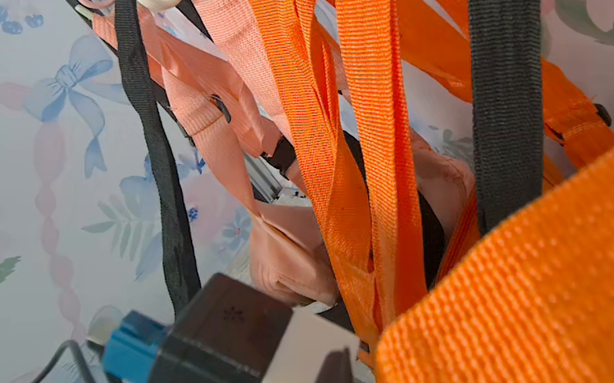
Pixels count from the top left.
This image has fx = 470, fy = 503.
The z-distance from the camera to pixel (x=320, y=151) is 25.1 centimeters.
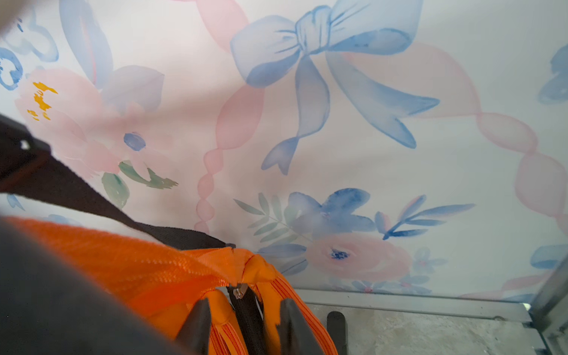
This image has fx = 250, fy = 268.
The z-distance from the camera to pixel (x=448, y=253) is 36.4 centimeters.
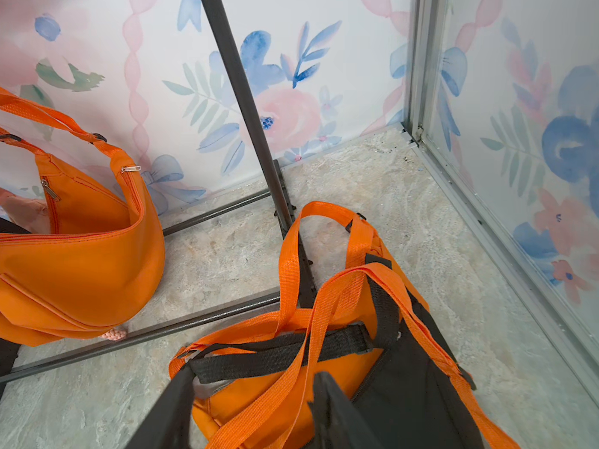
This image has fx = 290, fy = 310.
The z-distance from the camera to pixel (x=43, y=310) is 27.8 centimeters.
